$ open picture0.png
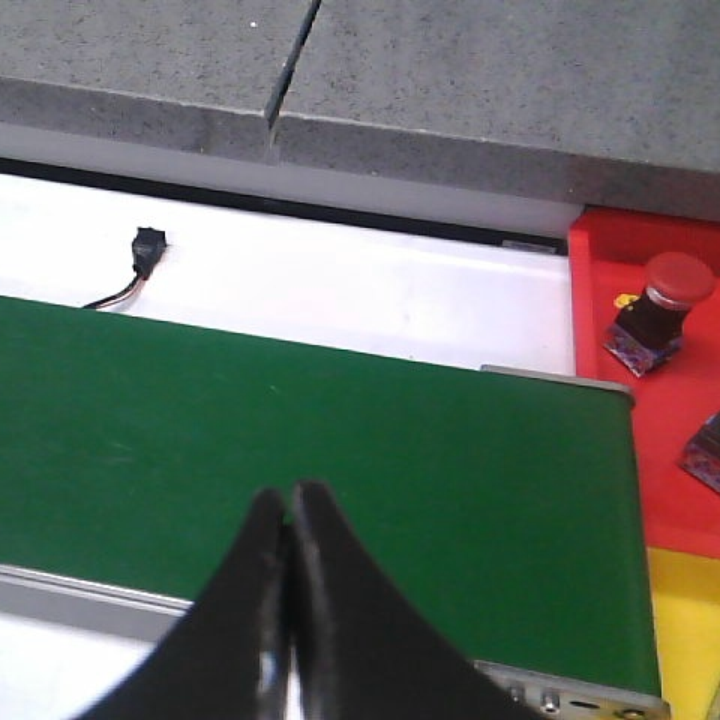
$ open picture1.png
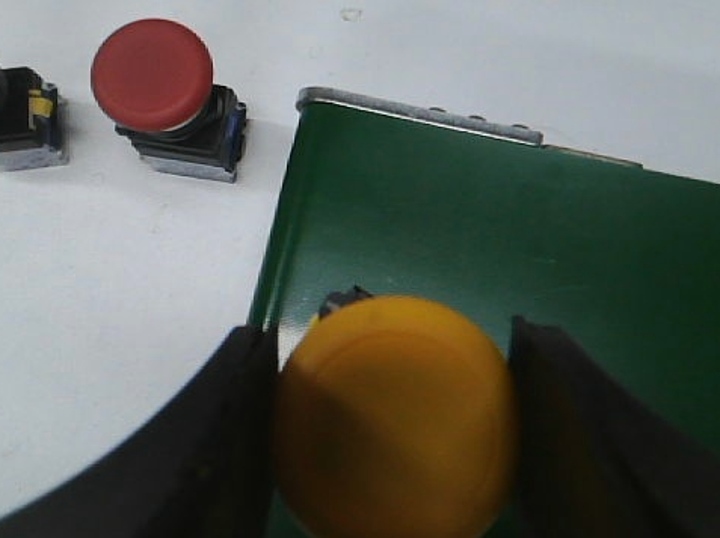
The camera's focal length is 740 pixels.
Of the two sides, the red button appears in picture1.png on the left.
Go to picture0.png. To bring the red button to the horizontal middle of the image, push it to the left.
